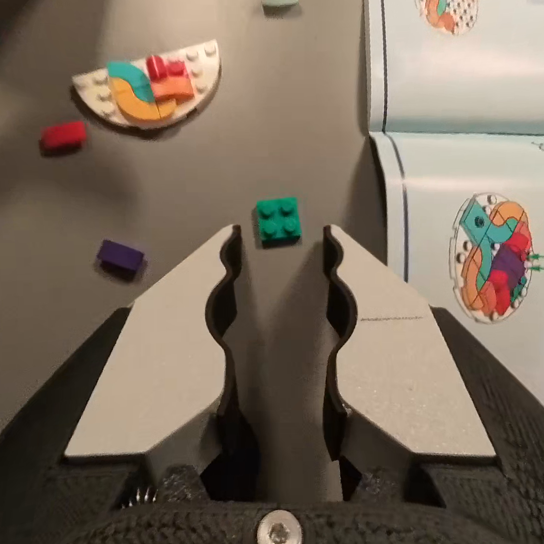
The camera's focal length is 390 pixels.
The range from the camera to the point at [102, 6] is 0.178 meters.
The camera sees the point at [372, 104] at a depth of 0.161 meters.
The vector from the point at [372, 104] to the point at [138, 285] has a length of 0.121 meters.
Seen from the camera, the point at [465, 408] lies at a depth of 0.070 meters.
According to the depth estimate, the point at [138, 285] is 0.154 meters from the camera.
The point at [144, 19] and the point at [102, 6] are 0.021 meters apart.
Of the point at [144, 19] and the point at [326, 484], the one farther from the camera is the point at [144, 19].
